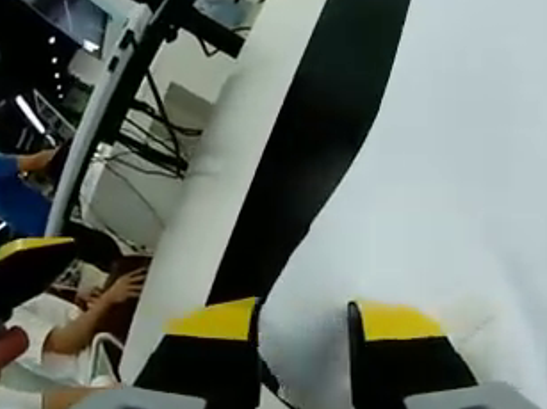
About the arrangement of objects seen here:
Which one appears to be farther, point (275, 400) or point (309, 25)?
point (309, 25)

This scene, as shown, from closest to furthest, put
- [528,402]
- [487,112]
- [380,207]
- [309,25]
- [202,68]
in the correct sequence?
[528,402]
[487,112]
[380,207]
[309,25]
[202,68]

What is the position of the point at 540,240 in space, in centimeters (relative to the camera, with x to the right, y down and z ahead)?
(7.3, 1.3, 8.5)

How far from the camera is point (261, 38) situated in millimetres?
397

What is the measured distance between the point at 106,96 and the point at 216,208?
15.0cm

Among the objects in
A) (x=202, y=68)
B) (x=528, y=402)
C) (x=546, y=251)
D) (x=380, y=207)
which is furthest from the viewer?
(x=202, y=68)

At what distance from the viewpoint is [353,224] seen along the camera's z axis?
0.517ft

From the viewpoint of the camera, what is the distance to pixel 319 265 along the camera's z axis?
6.56 inches

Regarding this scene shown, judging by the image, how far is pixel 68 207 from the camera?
33.2 centimetres

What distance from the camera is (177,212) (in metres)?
0.393

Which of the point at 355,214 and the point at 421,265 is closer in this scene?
the point at 421,265

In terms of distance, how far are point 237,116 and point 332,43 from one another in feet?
0.432

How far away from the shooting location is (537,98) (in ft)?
0.322

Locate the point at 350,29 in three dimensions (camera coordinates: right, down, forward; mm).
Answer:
(51, -117, 230)

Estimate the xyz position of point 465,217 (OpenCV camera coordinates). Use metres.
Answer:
(0.062, 0.006, 0.111)

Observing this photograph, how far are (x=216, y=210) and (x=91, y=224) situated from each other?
1522 millimetres

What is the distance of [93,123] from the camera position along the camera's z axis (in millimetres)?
324

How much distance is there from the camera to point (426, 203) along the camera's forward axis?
12.8 cm

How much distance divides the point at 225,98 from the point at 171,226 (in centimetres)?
15.5

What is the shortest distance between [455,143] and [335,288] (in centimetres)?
7.5

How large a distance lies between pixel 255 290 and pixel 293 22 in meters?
0.257

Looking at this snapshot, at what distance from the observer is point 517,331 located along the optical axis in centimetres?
8.1

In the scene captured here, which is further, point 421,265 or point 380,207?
point 380,207
